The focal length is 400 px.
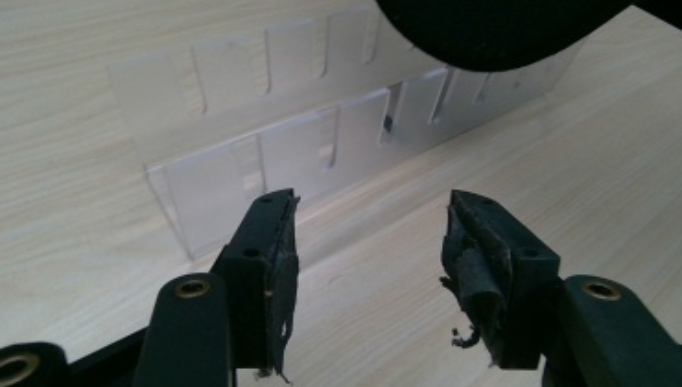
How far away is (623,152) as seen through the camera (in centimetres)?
29.7

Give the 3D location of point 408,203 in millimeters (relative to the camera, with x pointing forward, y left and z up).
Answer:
(237, -40, -6)

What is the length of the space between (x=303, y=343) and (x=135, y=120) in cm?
13.3

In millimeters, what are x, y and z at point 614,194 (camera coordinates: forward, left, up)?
(267, -184, -1)

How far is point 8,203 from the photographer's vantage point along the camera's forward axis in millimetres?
201

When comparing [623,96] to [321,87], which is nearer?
[321,87]

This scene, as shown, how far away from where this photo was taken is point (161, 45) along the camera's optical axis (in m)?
0.298

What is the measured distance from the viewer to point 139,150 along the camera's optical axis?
0.209 m

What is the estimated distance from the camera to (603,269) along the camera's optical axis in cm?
22.7

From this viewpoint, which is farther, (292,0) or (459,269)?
(292,0)

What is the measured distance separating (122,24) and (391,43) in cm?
20.7

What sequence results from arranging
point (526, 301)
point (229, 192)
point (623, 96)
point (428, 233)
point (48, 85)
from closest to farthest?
point (526, 301) → point (229, 192) → point (428, 233) → point (48, 85) → point (623, 96)

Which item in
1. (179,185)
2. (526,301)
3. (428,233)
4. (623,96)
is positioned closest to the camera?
(526,301)

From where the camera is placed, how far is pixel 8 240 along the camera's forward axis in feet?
0.620

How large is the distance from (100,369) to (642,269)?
272 mm

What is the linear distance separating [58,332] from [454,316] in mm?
179

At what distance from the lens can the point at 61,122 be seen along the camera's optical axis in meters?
0.238

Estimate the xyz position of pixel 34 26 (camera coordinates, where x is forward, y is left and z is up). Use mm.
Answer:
(291, 223, 121)

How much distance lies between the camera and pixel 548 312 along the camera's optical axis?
0.243 feet

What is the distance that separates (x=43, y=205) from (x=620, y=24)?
546 millimetres

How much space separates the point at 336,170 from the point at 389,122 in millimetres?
37

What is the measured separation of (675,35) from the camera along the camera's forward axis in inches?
17.25

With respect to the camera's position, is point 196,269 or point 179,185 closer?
point 179,185
